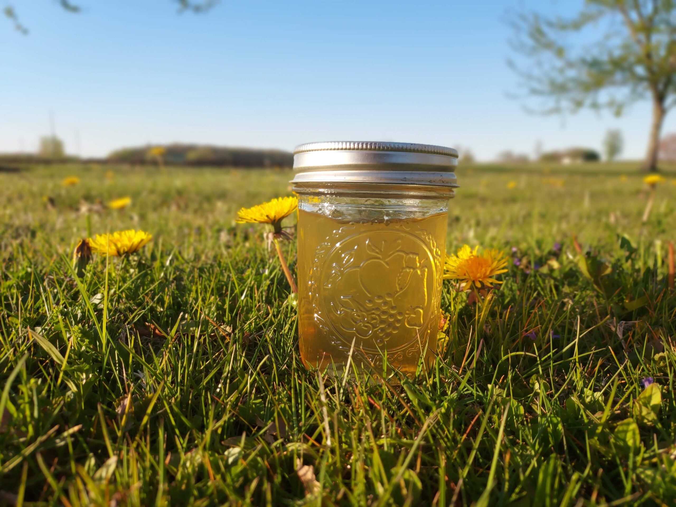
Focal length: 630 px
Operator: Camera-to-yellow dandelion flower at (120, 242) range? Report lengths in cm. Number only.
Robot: 34.5
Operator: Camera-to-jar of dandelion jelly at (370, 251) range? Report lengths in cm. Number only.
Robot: 28.0
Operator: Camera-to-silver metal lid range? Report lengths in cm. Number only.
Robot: 26.7
